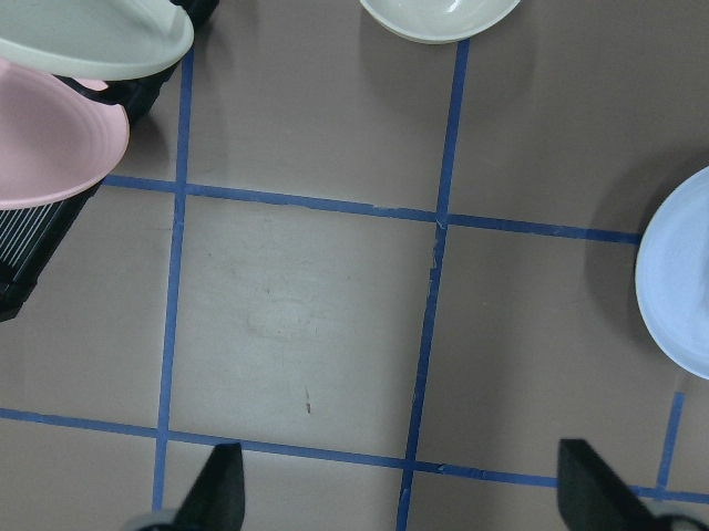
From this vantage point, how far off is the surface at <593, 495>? It's 12.4 centimeters away.
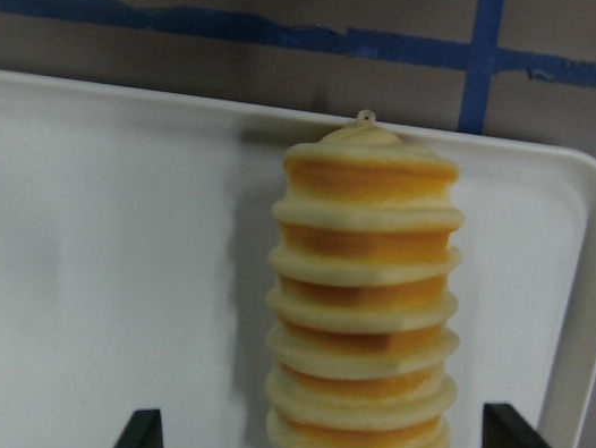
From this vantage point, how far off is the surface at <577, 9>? It's 19.7 centimeters away.
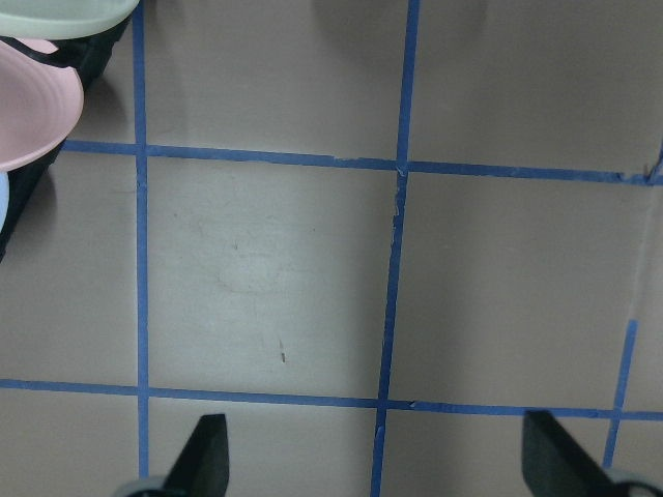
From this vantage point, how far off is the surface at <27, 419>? It's 49.0 centimeters away.
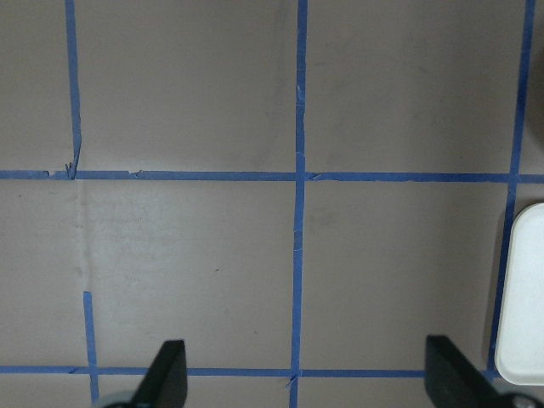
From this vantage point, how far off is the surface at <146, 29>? It's 41.2 centimeters away.
